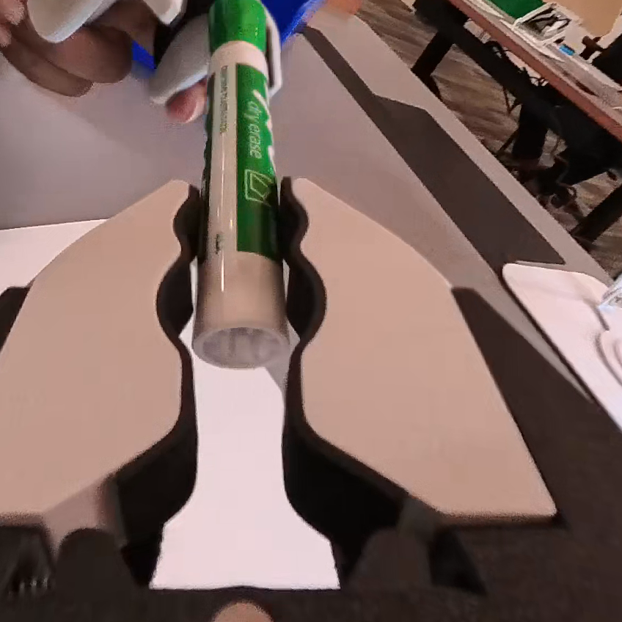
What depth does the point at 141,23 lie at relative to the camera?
22.6cm

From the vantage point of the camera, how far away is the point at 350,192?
1.515ft

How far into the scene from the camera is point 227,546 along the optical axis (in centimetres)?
22.3

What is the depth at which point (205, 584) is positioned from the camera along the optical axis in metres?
0.21

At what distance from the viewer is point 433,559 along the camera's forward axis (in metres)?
0.07

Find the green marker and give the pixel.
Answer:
(235, 169)

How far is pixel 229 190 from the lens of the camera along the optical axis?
0.12 meters

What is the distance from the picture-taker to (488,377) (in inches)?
3.32
